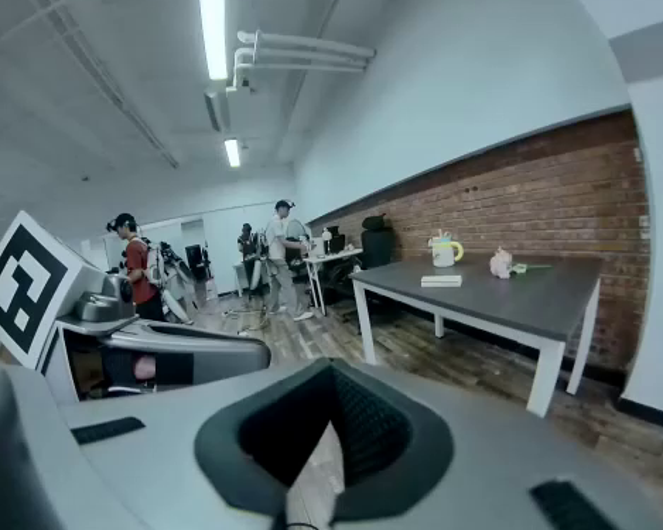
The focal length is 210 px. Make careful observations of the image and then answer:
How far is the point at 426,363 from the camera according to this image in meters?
1.442

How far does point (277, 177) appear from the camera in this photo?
5.036m

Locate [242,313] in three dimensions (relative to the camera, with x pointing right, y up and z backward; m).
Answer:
(-1.506, -0.821, -3.431)

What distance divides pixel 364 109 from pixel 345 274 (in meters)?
1.927

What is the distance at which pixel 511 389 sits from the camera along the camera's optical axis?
95.1 centimetres

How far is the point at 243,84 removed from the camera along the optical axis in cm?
177.7

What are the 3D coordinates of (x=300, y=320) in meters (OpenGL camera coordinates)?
(-0.407, -0.725, -2.744)

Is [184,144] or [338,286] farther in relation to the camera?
[184,144]

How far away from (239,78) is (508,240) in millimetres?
2739

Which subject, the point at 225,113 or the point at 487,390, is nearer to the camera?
the point at 487,390

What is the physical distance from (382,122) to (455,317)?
1.963 m

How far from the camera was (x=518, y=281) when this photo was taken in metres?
0.664

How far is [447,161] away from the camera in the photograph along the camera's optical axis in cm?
133.6

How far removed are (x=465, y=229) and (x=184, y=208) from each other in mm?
5545

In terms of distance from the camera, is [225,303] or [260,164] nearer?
[225,303]

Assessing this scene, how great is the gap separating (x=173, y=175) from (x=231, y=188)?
1.513m

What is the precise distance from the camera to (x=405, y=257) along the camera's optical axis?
223.9 cm

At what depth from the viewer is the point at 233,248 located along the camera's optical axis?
192.43 inches

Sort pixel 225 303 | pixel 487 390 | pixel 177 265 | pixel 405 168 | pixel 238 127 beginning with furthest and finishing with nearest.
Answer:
pixel 225 303
pixel 177 265
pixel 238 127
pixel 405 168
pixel 487 390

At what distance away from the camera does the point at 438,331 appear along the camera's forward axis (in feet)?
5.615

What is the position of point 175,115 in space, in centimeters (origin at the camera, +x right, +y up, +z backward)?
(-245.5, 234.8, -248.5)

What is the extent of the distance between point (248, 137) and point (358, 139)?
2.530m

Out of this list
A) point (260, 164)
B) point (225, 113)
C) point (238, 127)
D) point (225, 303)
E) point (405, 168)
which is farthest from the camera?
point (260, 164)
